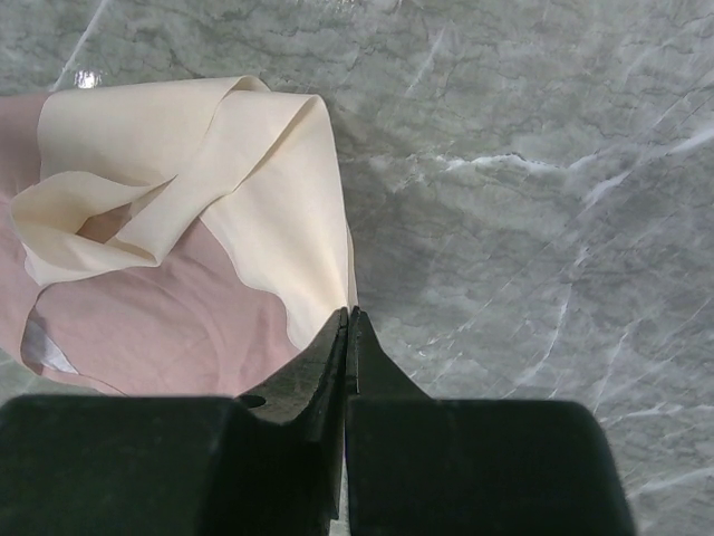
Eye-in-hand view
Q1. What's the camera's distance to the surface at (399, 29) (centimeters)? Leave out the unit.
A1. 18.0

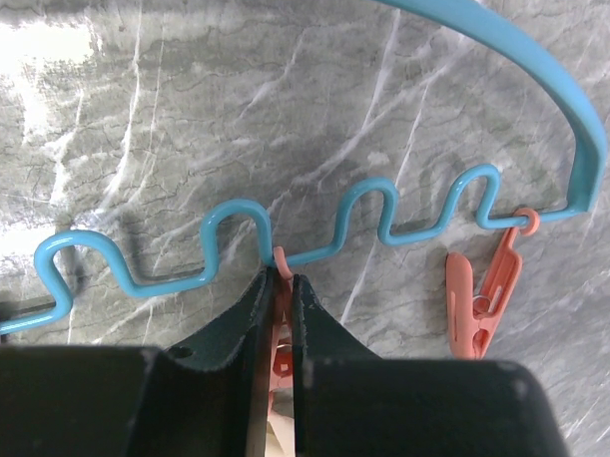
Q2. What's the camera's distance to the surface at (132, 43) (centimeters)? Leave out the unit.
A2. 11.0

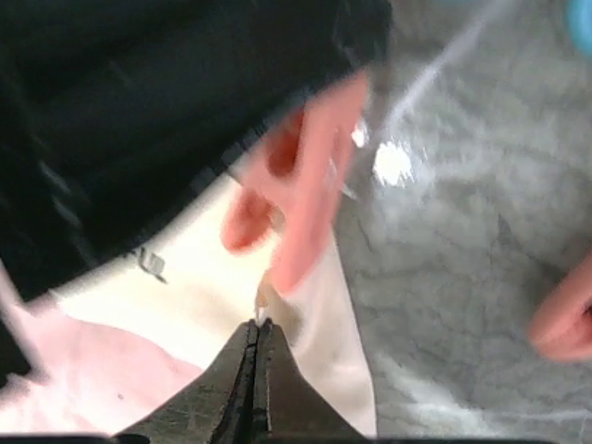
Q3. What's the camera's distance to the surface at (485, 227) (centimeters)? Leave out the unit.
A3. 13.4

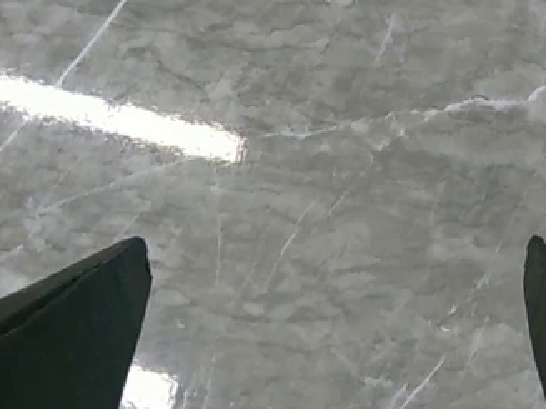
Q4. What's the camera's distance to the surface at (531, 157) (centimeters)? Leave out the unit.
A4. 30.8

